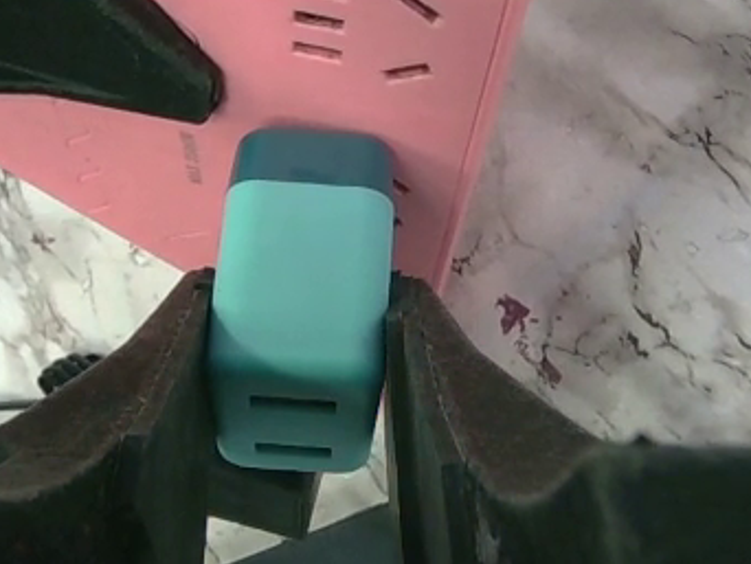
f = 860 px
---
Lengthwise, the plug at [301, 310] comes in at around 5.4 centimetres.
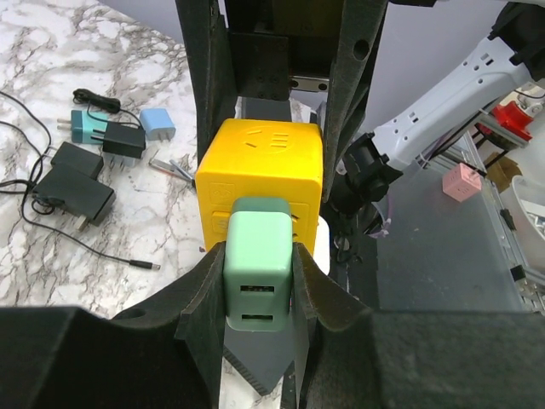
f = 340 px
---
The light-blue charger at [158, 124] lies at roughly 50.5 centimetres from the camera.
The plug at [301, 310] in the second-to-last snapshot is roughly 2.5 centimetres across.
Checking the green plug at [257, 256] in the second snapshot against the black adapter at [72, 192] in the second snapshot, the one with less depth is the green plug.
